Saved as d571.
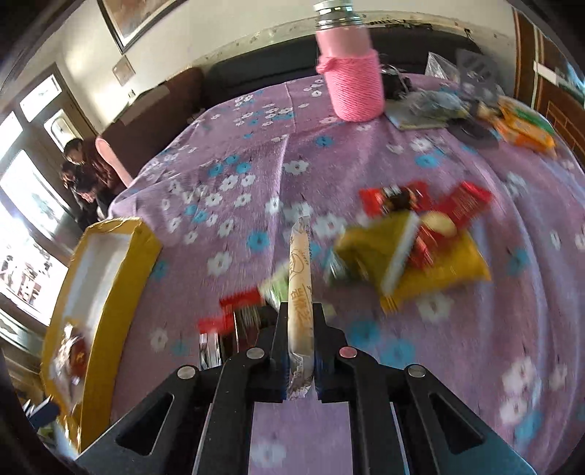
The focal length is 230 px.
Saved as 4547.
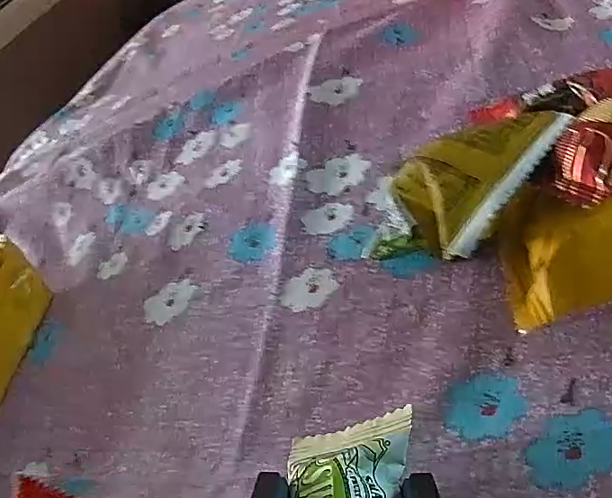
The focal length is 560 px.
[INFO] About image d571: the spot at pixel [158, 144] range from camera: 44.2 inches
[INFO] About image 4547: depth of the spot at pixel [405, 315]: 6.5 inches
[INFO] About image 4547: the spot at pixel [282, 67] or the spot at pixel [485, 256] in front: the spot at pixel [485, 256]
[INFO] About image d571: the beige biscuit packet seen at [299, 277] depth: 4.3 inches
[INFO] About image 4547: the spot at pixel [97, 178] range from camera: 13.3 inches
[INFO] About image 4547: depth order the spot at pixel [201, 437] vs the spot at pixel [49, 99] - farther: the spot at pixel [49, 99]
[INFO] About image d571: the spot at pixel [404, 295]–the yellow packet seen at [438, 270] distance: 1.1 inches
